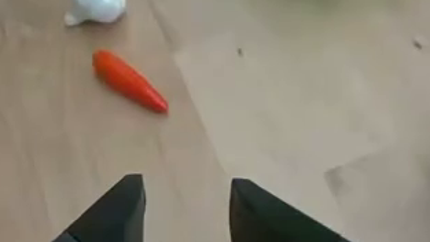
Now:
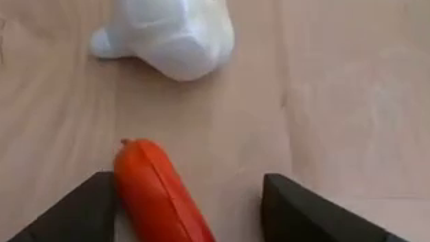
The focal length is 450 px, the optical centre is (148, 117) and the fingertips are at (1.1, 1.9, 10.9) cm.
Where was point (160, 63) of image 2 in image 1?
[99, 18]
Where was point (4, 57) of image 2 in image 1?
[27, 41]
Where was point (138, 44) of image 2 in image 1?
[87, 14]
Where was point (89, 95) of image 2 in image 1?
[72, 42]
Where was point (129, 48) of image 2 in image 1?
[84, 16]
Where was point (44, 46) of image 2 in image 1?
[42, 30]
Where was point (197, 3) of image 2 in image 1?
out of view
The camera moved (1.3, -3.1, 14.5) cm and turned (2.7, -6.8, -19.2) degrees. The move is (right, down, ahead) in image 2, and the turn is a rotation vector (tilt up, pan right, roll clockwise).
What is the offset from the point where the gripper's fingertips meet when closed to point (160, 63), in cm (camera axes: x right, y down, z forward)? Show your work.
Match in image 1: (99, 18)
Lens distortion: small
With the camera's turn undone = (99, 18) rotated by (-2.7, 6.8, 19.2) degrees = (183, 38)
Parallax in y = 38 - 63 = -25 px
Pixels from centre = 38 - 117 = -79 px
Depth = (focal length · move down - pixels from centre · move ahead) / parallax = (450 · (-3.1) - (-79) · 14.5) / (-25) = (-1395 - (-1145.5)) / (-25) = -249.5 / (-25) = 10.0 cm
Right of the camera = (x - centre x) · depth / focal length = (160 - 148) · 10.0 / 450 = 0.3 cm
Down from the camera = (y - centre y) · depth / focal length = (63 - 117) · 10.0 / 450 = -1.2 cm
Offset = (right, down, depth) - fingertips = (0.3, -1.2, 10.0) - (1.1, 1.9, 10.9) = (-0.8, -3.1, -0.9) cm
Would closing now pinch that exact spot? no
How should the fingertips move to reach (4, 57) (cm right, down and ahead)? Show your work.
Match in image 1: (27, 41)
Lens distortion: small
With the camera's turn undone = (27, 41) rotated by (-2.7, 6.8, 19.2) degrees = (110, 38)
Parallax in x = 110 - 4 = 106 px
Pixels from centre = 110 - 148 = -38 px
Depth = (focal length · move right - pixels from centre · move ahead) / parallax = (450 · 1.3 - (-38) · 14.5) / 106 = (585 - (-551)) / 106 = 1136 / 106 = 10.7 cm
Right of the camera = (x - centre x) · depth / focal length = (4 - 148) · 10.7 / 450 = -3.4 cm
Down from the camera = (y - centre y) · depth / focal length = (57 - 117) · 10.7 / 450 = -1.4 cm
Offset = (right, down, depth) - fingertips = (-3.4, -1.4, 10.7) - (1.1, 1.9, 10.9) = (-4.5, -3.3, -0.2) cm
Would closing now pinch that exact spot? no
